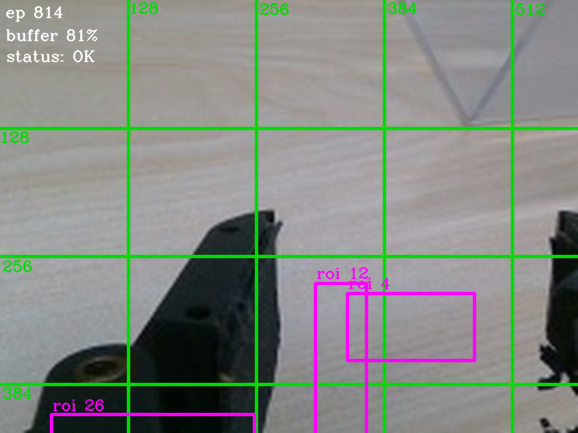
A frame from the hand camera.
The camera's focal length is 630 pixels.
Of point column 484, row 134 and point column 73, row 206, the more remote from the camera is point column 484, row 134.
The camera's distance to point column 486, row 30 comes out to 9.4 inches.
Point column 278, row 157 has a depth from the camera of 7.4 inches.
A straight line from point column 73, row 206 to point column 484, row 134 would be 5.2 inches long.
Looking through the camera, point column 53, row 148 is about 6.9 inches away.
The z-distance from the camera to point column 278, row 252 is 6.7 inches.
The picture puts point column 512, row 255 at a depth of 7.3 inches.
